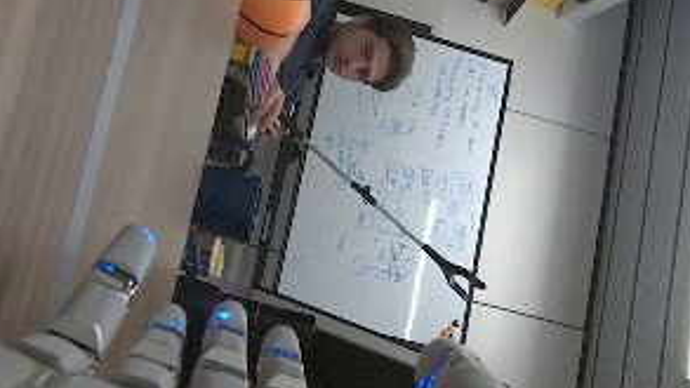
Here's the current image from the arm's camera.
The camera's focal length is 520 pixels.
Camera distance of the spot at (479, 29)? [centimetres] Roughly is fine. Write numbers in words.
Two hundred sixty-seven centimetres.

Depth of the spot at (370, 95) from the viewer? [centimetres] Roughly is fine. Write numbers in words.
Two hundred twenty-one centimetres.

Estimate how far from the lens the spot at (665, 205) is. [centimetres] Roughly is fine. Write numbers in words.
Two hundred twelve centimetres.

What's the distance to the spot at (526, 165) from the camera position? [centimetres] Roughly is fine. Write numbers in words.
Two hundred fifty-four centimetres.

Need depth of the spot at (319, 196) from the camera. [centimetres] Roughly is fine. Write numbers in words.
Two hundred eight centimetres.

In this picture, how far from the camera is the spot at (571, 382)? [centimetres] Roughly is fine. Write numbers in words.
Two hundred thirty-one centimetres.

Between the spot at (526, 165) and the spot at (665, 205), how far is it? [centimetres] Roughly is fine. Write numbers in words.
Sixty-one centimetres.

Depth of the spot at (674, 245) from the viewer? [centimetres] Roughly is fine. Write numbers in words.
Two hundred one centimetres.

